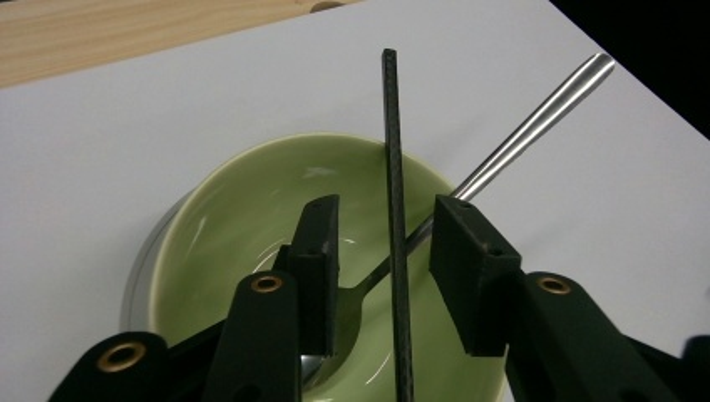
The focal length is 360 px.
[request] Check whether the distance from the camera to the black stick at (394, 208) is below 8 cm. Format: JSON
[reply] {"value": false}
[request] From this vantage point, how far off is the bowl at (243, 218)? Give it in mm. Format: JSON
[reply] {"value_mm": 148}
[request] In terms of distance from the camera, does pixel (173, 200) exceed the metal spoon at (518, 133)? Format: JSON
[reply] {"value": true}
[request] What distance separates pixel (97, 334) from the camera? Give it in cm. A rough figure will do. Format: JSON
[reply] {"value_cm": 15}
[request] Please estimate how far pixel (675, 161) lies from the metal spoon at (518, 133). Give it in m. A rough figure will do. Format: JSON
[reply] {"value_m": 0.28}
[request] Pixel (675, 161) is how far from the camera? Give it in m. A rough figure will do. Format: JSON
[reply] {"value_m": 0.32}
